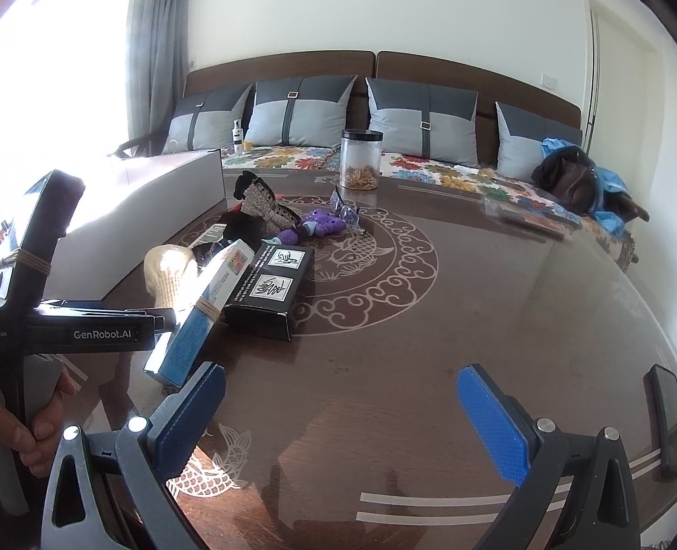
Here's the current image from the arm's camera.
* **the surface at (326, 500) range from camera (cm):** 12.3
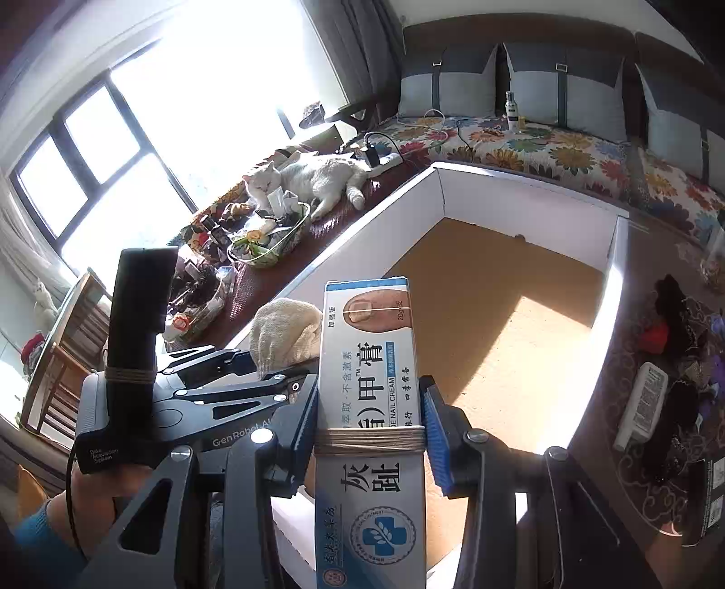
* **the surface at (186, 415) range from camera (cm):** 10.8
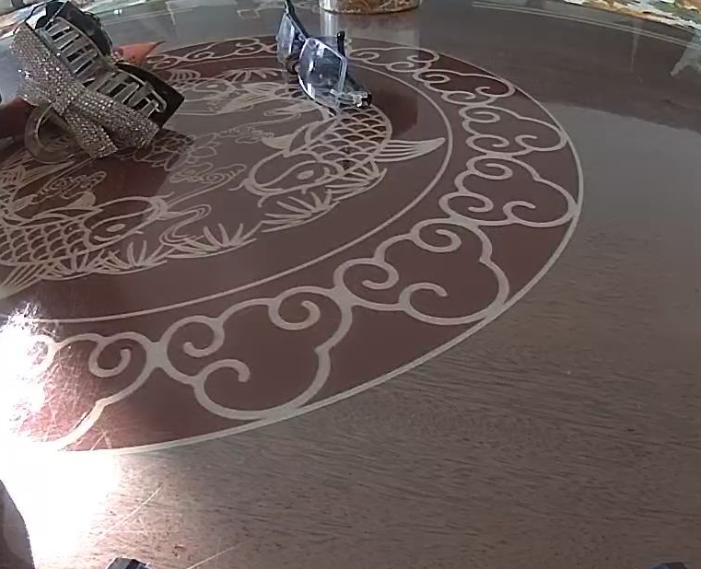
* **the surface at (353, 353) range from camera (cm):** 15.1
